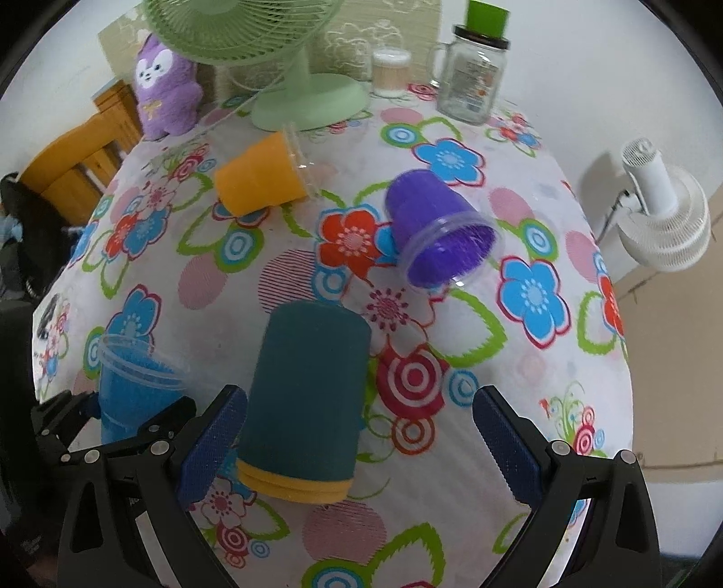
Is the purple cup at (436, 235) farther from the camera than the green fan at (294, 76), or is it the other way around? The green fan
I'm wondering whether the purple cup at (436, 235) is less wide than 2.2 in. No
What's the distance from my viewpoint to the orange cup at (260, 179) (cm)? 19.9 cm
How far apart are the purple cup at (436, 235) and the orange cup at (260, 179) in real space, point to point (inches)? 5.8 in
